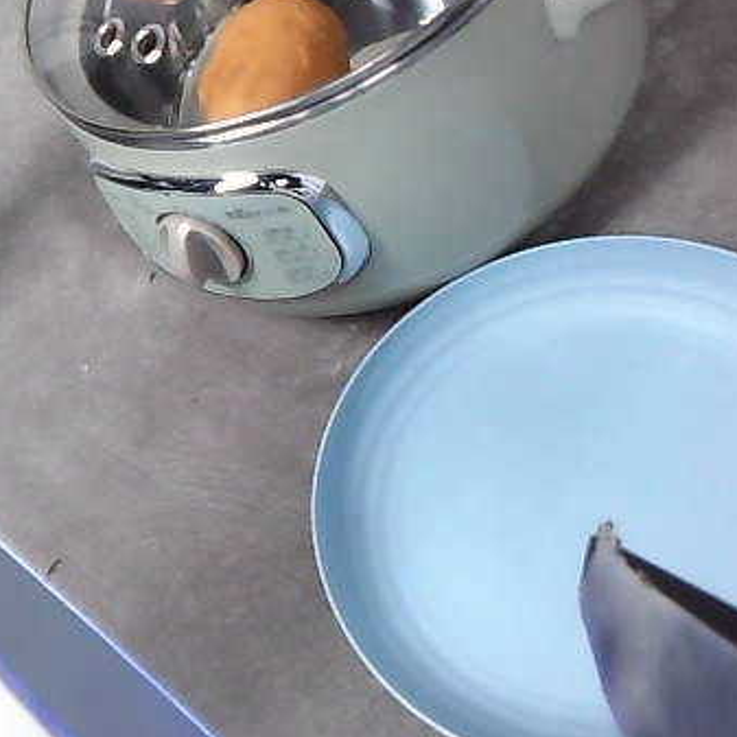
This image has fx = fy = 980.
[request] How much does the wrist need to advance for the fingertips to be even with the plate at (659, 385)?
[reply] 22.4cm
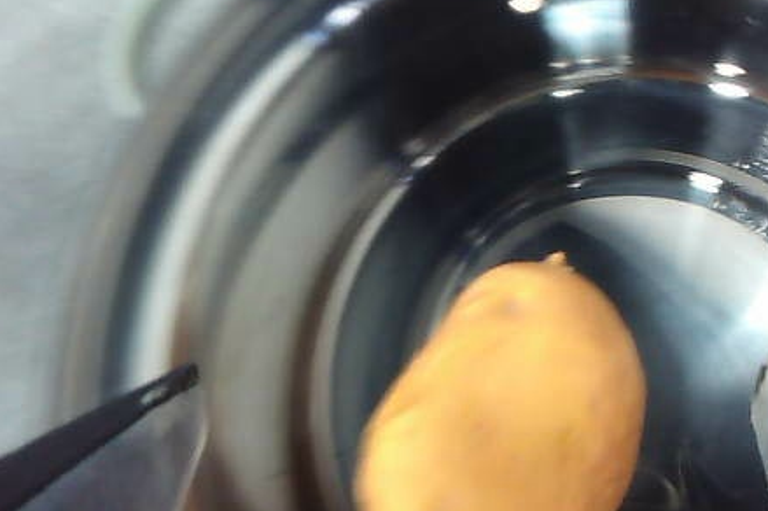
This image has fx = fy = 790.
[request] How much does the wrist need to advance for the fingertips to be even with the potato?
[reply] 2.7cm
